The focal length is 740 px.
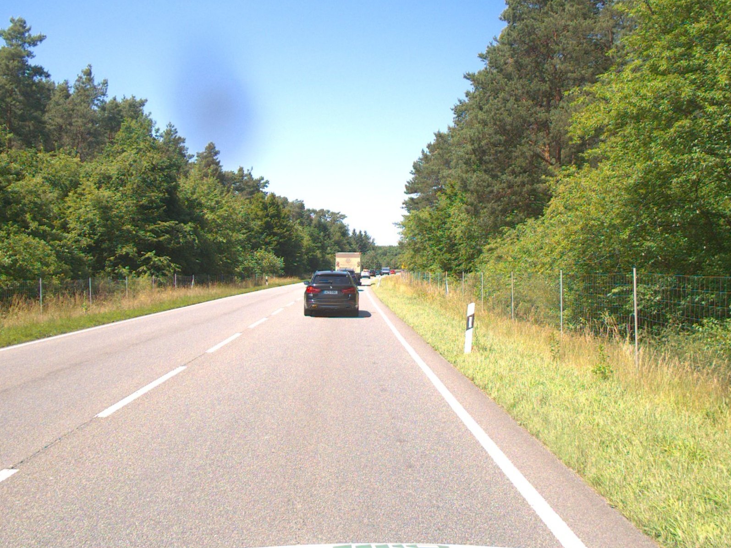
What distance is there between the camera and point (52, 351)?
1378cm

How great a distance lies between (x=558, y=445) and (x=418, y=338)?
1057 centimetres

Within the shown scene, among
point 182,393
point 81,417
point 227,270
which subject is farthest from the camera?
point 227,270

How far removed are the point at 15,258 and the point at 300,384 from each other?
921 inches

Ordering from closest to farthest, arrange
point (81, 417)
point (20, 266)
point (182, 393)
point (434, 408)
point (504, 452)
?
point (504, 452) → point (81, 417) → point (434, 408) → point (182, 393) → point (20, 266)

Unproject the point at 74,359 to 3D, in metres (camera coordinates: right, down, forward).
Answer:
(-4.92, 1.38, 12.42)

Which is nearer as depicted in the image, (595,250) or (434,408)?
(434,408)

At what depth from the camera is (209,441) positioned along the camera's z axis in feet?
21.7

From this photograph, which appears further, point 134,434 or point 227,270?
point 227,270

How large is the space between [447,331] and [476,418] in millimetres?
9653

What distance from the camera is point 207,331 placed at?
1827 centimetres

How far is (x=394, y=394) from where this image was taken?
367 inches

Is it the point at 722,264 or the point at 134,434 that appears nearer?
the point at 134,434

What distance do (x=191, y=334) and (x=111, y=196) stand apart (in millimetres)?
35178

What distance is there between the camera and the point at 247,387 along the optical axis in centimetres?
960

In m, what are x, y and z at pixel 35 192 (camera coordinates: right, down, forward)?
(-16.27, -3.85, 36.17)

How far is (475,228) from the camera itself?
49954mm

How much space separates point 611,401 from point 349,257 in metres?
65.6

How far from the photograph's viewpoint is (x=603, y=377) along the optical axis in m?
10.6

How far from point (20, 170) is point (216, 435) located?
1293 inches

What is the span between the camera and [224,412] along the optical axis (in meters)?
7.94

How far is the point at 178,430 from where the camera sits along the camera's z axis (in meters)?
7.10

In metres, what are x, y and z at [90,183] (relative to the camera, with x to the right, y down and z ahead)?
(-18.09, -5.70, 48.40)
